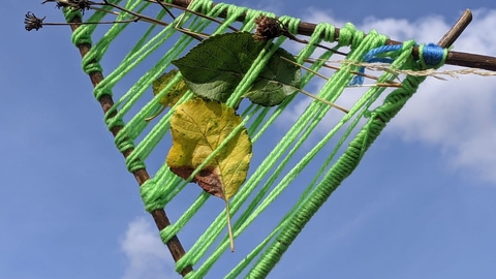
the green leaf at <233, 66> range from camera: 51.0 cm
the dried seed pod at <268, 28> range from camera: 50.0 cm
viewer distance to the leaf stem at <228, 224>: 49.6 cm
the spot at pixel <359, 44> depth estimate: 50.7 cm
sensor-to-spot at pixel <390, 107> distance: 49.1 cm
true distance the dried seed pod at <268, 28> to the leaf stem at <228, 224>: 10.3 cm
